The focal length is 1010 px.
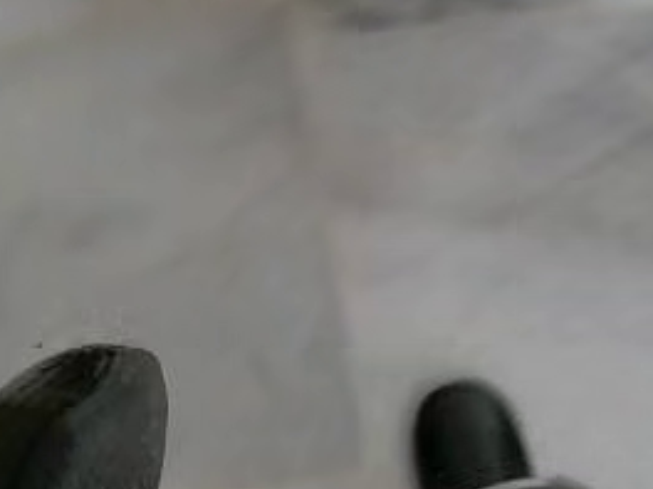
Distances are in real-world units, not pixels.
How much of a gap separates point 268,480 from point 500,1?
1.148ft

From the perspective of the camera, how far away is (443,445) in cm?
59.1

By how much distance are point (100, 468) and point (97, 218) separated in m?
0.619

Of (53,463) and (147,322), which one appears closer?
(53,463)

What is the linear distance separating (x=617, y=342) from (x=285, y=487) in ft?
0.768

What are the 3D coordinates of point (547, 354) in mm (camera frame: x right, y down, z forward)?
(142, 71, 637)

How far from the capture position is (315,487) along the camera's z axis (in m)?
0.645

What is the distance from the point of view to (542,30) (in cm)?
65.9

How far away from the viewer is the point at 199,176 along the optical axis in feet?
2.219

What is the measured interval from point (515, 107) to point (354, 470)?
0.259 metres

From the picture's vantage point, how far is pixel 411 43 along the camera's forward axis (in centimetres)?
67.0

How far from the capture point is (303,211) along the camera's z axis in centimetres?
66.5

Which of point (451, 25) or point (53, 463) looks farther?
point (451, 25)

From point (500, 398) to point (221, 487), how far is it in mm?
191

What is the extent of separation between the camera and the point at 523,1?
2.174ft

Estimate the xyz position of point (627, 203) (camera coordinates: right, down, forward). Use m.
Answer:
(0.193, -0.026, 0.641)

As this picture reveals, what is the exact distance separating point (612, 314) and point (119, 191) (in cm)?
33.5

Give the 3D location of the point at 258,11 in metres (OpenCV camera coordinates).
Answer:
(-0.046, -0.158, 0.690)

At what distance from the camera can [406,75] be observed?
667mm

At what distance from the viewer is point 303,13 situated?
0.684 m
